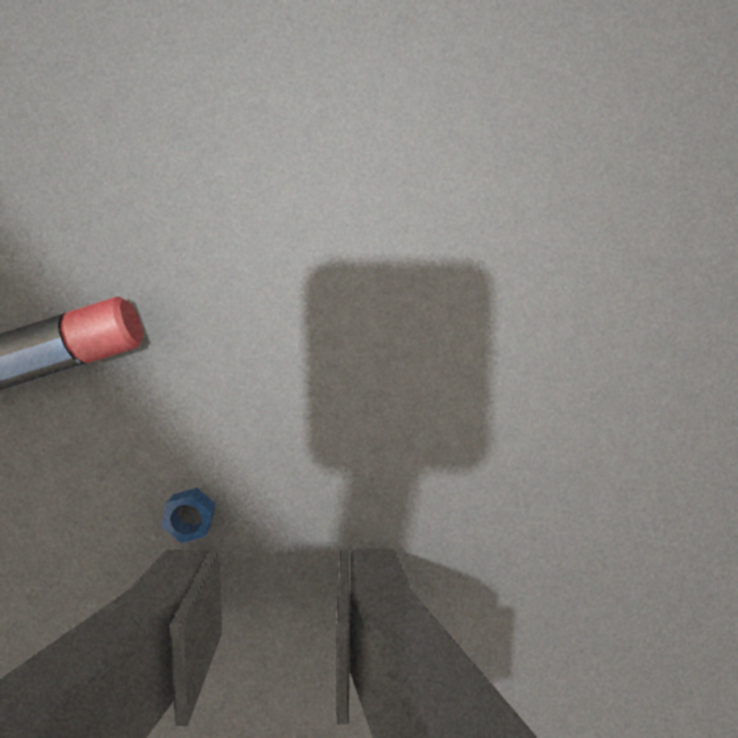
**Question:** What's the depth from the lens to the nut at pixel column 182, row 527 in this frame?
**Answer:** The nut at pixel column 182, row 527 sits about 124 millimetres away.

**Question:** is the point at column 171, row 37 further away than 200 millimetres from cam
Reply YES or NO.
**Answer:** NO

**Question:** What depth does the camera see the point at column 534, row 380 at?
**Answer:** The camera is 125 millimetres from the point at column 534, row 380.

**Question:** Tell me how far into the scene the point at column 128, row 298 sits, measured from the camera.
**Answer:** I'd say 119 millimetres.

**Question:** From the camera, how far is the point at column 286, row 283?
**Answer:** Depth: 119 millimetres.

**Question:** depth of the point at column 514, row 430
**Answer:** That's 127 millimetres.

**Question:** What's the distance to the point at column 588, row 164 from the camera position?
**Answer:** 118 millimetres, roughly.

